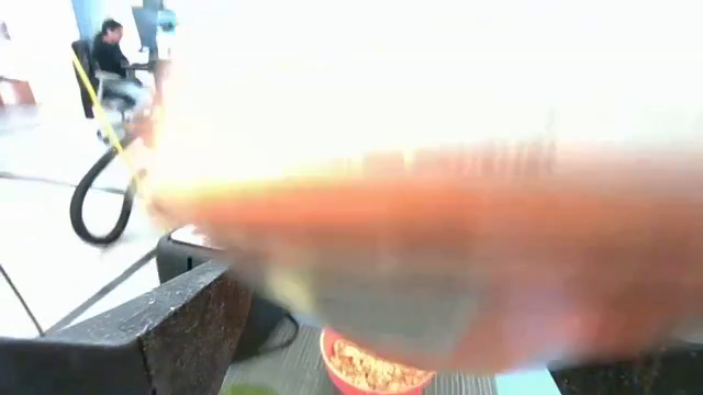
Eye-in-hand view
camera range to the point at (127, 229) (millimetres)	2320
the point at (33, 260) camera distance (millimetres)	1998
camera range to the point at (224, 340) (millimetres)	85
